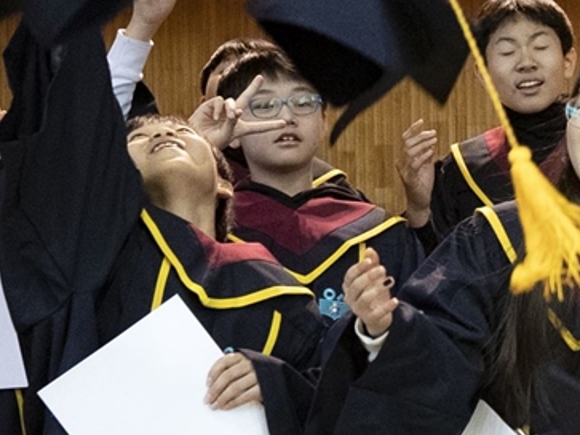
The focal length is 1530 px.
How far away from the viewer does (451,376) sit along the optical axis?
275 centimetres

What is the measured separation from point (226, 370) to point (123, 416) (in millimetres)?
198

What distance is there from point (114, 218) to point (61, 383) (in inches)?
12.0

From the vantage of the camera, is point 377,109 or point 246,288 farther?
point 377,109

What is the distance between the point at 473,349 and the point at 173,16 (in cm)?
289

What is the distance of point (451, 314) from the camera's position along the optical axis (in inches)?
111

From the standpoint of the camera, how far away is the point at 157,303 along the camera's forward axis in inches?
110

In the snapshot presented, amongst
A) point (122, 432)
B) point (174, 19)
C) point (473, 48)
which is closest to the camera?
point (473, 48)

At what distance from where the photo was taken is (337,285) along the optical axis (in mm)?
3467

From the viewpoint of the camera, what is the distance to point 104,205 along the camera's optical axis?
2.74 meters

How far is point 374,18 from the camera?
2431mm

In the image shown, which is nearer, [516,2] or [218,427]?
[218,427]

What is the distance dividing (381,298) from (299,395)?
29cm

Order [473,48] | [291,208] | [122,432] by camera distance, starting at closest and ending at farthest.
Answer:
[473,48], [122,432], [291,208]

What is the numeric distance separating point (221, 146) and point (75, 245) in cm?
75

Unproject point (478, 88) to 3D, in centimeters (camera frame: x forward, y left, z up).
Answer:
(551, -68, 46)

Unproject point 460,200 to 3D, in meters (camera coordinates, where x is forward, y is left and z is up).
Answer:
(3.80, -0.42, 0.04)

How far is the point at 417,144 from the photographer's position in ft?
11.8

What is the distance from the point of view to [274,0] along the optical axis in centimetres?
242

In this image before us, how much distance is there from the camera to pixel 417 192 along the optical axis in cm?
365

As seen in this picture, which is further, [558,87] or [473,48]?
[558,87]

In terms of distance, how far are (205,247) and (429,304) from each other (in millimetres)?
430

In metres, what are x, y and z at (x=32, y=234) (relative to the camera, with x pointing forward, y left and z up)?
(2.71, 0.46, -0.03)
